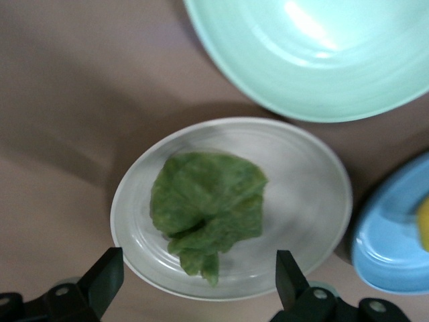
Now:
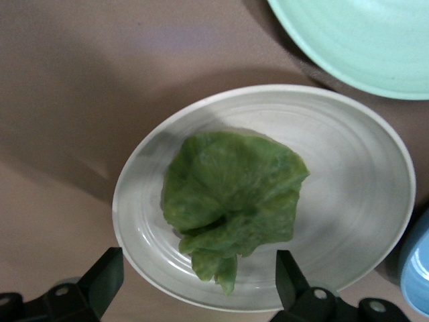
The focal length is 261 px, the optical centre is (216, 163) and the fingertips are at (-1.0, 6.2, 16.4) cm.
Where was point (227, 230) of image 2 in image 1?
[206, 231]
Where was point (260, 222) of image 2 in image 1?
[232, 222]
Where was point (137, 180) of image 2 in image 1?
[129, 196]
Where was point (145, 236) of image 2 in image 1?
[139, 241]
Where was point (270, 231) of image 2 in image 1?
[242, 230]
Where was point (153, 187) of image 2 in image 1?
[142, 201]
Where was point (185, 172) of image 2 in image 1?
[168, 187]
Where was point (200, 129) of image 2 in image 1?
[177, 152]
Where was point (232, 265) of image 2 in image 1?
[214, 261]
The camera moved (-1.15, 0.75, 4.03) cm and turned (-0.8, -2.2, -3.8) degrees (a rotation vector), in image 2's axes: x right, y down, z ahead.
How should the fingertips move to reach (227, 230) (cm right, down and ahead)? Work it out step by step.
Same point in image 1: (206, 231)
Lens distortion: small
With the camera's turn undone = (206, 231) rotated by (0.8, 2.2, 3.8) degrees = (212, 227)
Disparity in x = 212 - 227 = -15 px
Pixels from centre = 212 - 216 = -4 px
Depth = (focal length * move right - pixels from centre * move ahead) / disparity = (261 * (-1.15) - (-4) * 4.03) / (-15) = (-300.15 - (-16.12)) / (-15) = -284.03 / (-15) = 18.9 cm
Right of the camera = (x - centre x) * depth / focal length = (227 - 216) * 18.9 / 261 = 0.8 cm
Down from the camera = (y - centre y) * depth / focal length = (230 - 163) * 18.9 / 261 = 4.9 cm
From the fingertips = (right, down, depth) - fingertips = (0.8, 4.9, 18.9) - (-1.0, 6.2, 16.4) = (1.8, -1.3, 2.5) cm
Would the fingertips close on that exact spot? no
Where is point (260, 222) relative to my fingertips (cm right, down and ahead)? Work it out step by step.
Same point in image 1: (232, 222)
Lens distortion: small
With the camera's turn undone = (232, 222) rotated by (0.8, 2.2, 3.8) degrees = (238, 220)
Disparity in x = 238 - 260 = -22 px
Pixels from centre = 238 - 216 = 22 px
Depth = (focal length * move right - pixels from centre * move ahead) / disparity = (261 * (-1.15) - 22 * 4.03) / (-22) = (-300.15 - 88.66) / (-22) = -388.81 / (-22) = 17.7 cm
Right of the camera = (x - centre x) * depth / focal length = (260 - 216) * 17.7 / 261 = 3.0 cm
Down from the camera = (y - centre y) * depth / focal length = (222 - 163) * 17.7 / 261 = 4.0 cm
From the fingertips = (right, down, depth) - fingertips = (3.0, 4.0, 17.7) - (-1.0, 6.2, 16.4) = (4.0, -2.2, 1.3) cm
Would the fingertips close on that exact spot? no
